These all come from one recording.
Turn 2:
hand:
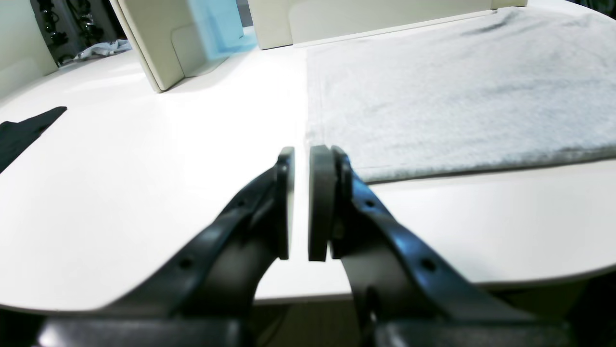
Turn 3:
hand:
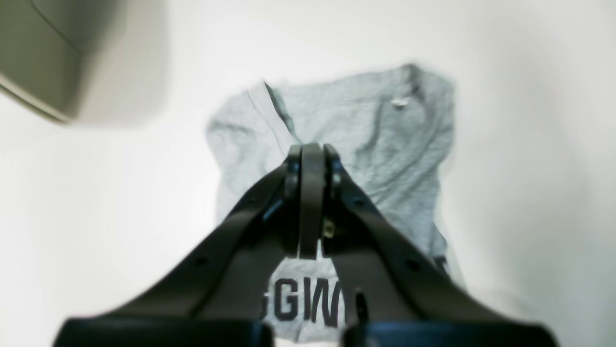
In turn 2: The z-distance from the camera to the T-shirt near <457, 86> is 335 millimeters.
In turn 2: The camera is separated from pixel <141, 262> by 200 millimeters.
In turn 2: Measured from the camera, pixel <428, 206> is 196 millimeters away.
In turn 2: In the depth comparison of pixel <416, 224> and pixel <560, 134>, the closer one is pixel <416, 224>.
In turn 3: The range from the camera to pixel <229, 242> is 69 millimeters.
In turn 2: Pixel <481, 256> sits 159 millimeters from the camera.
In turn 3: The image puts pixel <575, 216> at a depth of 258 millimeters.
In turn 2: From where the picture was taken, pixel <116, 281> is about 190 millimeters away.
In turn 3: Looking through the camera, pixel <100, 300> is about 282 millimeters away.
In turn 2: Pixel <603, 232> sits 156 millimeters from the camera.
